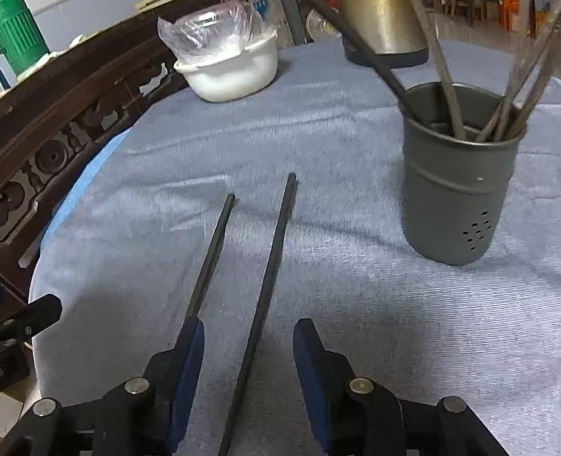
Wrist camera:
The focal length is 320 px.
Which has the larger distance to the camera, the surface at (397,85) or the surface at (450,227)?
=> surface at (450,227)
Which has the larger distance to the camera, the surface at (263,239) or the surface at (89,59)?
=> surface at (89,59)
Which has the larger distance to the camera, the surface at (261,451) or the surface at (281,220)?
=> surface at (281,220)
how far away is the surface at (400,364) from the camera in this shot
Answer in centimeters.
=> 16.4
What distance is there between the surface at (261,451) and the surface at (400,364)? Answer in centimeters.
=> 9.4
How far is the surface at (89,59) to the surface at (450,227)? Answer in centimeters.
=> 60.0
